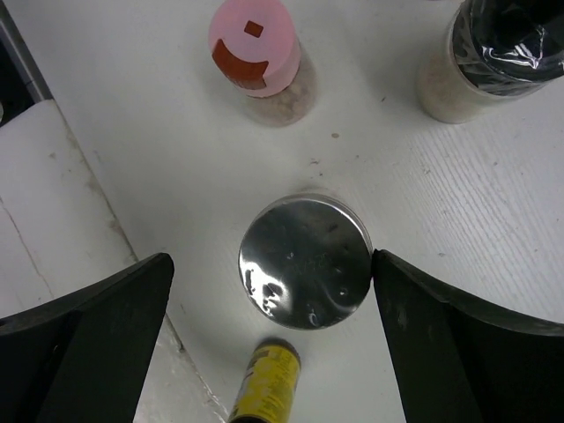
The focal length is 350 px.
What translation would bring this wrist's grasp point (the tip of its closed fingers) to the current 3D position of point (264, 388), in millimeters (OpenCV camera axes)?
(-8, 99, 86)

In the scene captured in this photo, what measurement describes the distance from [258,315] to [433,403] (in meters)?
0.225

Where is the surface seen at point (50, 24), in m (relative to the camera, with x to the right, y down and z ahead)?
(-0.206, -0.168, 0.305)

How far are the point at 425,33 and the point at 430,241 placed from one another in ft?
0.525

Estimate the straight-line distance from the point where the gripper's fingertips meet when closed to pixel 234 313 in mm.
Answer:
175

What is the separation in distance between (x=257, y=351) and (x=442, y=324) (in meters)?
0.234

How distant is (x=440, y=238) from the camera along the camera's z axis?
10.86 inches

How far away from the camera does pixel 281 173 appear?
0.949 ft

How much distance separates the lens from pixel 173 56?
0.960 ft

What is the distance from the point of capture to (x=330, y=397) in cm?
30.1

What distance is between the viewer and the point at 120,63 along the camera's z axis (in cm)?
30.0

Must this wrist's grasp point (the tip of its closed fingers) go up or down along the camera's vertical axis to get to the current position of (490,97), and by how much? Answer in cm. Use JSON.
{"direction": "up", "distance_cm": 8.4}

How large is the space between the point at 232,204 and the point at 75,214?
14.9 centimetres

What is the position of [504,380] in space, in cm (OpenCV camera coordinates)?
(3.9, 2.9, 6.0)

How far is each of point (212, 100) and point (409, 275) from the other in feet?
0.778

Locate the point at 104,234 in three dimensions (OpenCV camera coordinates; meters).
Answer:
(-0.163, 0.019, 0.315)

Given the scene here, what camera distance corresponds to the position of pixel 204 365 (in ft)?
1.033

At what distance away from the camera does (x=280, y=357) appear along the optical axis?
0.276 meters

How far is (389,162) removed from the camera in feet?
0.906

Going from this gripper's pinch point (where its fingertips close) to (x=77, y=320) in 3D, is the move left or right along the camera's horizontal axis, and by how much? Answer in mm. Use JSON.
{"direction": "left", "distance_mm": 44}

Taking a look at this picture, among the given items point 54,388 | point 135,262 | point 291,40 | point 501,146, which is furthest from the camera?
point 135,262

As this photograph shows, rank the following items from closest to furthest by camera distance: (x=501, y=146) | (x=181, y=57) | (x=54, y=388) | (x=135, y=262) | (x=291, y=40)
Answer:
(x=54, y=388), (x=291, y=40), (x=501, y=146), (x=181, y=57), (x=135, y=262)

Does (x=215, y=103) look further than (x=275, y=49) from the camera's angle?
Yes

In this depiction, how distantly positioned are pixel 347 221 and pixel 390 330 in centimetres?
4.4

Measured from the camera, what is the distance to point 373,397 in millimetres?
296

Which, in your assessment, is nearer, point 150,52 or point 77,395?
point 77,395

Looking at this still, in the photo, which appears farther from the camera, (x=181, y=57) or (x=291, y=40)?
(x=181, y=57)
